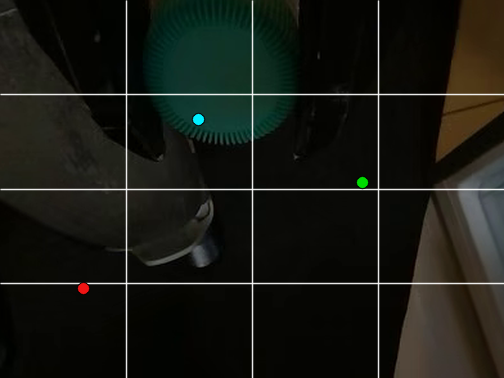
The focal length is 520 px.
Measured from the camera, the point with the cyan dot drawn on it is 99 mm away.
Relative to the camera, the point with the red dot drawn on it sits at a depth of 604 mm.
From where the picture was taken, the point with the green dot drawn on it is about 668 mm away.
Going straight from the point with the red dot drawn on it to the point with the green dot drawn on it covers 368 mm.
